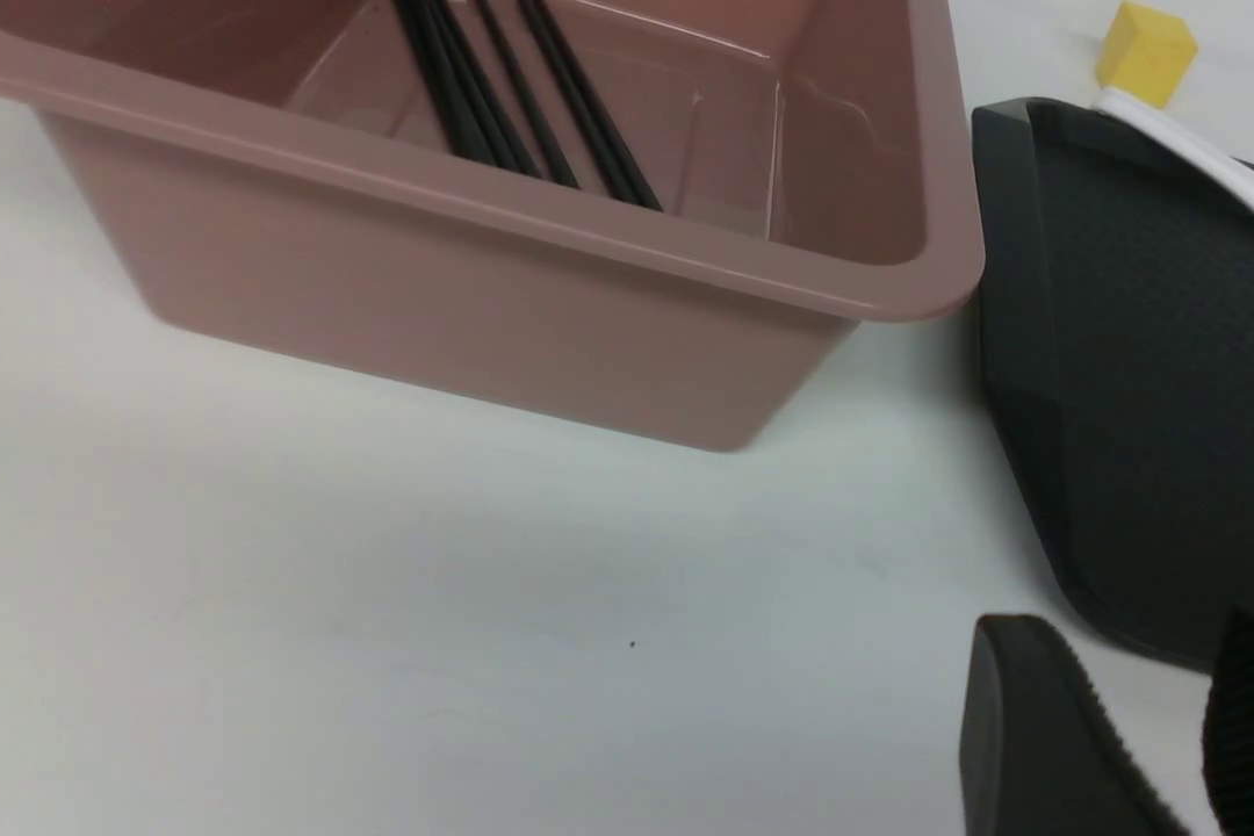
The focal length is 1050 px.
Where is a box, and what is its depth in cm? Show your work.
Position in the image: (504, 292)
Edge pixels: (101, 225), (979, 225)
Apparent span = 979 - 101 = 878 px
Real span ≈ 19.8 cm
Distance = focal length * real span / apparent span = 1050 * 19.8 / 878 = 23.7 cm
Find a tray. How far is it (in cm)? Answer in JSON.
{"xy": [1202, 405], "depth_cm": 36.2}
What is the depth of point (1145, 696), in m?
0.27
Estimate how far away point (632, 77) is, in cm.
42.0
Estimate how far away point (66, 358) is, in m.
0.26
